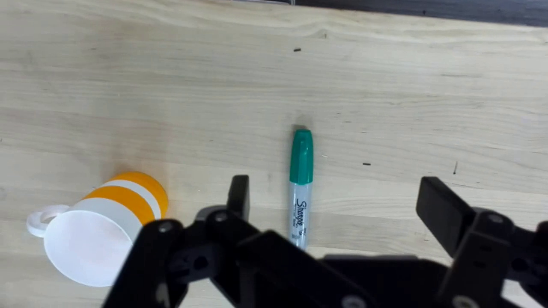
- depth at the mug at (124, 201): 26.3 cm
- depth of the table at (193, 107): 29.1 cm
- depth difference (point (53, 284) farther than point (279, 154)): 6.5 cm
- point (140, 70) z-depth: 28.1 cm
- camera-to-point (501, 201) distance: 31.4 cm
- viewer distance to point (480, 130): 29.0 cm
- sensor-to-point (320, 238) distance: 33.7 cm
